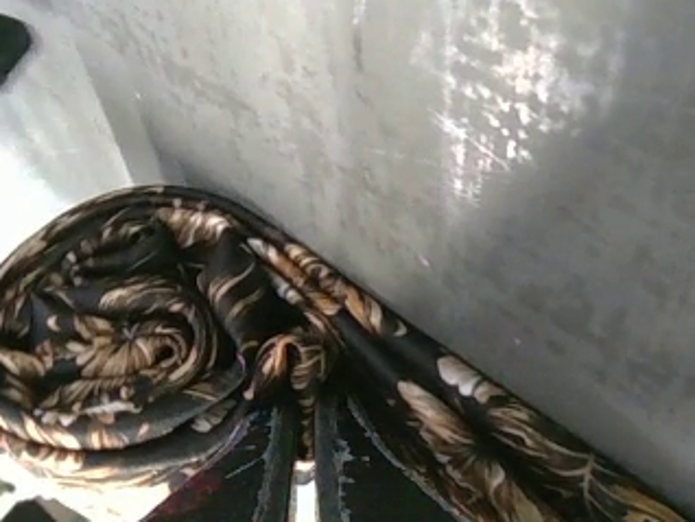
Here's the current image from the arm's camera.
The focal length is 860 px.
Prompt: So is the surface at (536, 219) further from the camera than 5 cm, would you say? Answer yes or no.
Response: yes

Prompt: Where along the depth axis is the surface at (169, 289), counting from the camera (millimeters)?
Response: 130 mm

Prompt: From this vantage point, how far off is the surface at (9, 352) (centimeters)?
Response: 13 cm

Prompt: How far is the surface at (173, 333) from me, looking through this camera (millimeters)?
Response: 126 mm

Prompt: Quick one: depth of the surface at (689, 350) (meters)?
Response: 0.08 m

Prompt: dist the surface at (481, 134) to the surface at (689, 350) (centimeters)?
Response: 3 cm

